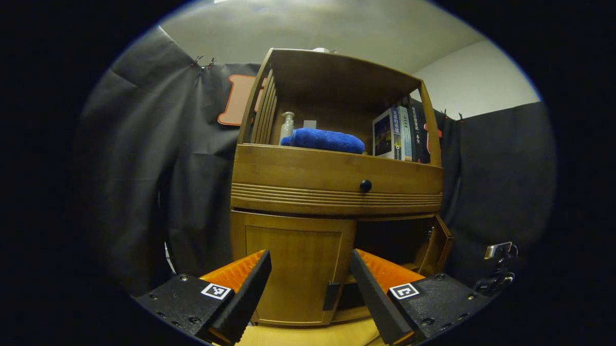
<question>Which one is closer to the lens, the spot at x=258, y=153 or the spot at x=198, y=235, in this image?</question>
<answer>spot at x=258, y=153</answer>
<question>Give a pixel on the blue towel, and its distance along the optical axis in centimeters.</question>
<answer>x=325, y=140, 35 cm</answer>
